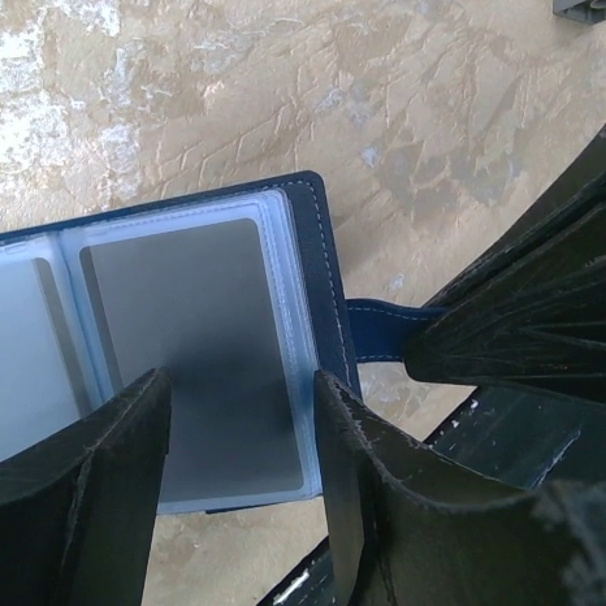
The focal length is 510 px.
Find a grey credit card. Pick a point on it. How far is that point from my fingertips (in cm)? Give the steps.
Where the fingertips would meet: at (240, 382), depth ≈ 14.8 cm
Grey credit card: at (180, 299), depth ≈ 14.7 cm
Ahead = object depth − fingertip depth = 14.7 − 14.8 = -0.1 cm
Right of the fingertips ≈ -1.7 cm
Down from the fingertips ≈ -2.4 cm
Straight-line distance = √(ahead² + right² + down²) = √((-0.1)² + (-1.7)² + (-2.4)²) = 2.9 cm
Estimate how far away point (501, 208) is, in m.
0.238
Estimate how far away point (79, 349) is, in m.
0.153
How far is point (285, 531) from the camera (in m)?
0.202
